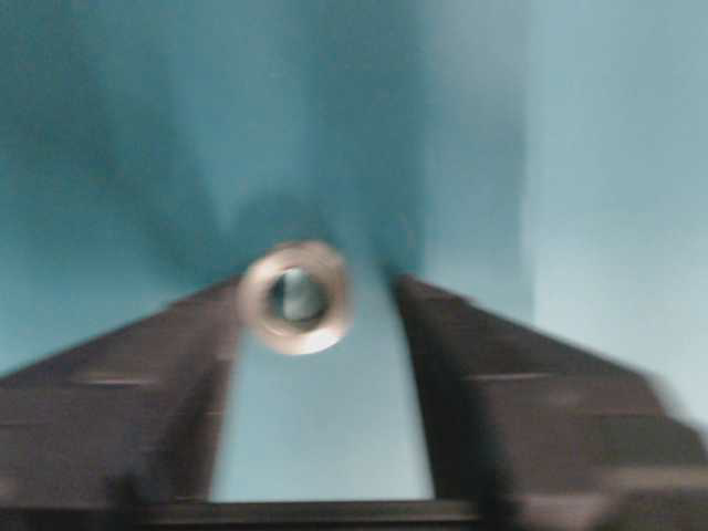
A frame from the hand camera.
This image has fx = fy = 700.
Guess how far the spot at pixel [316, 329] is from the lens. Measure in cm. Answer: 15.7
How much distance separates the camera from the spot at pixel [554, 102] in cm? Answer: 13.3
Find out if the spot at pixel [322, 361] is farther than 30cm from the camera
Reply YES or NO. Answer: NO
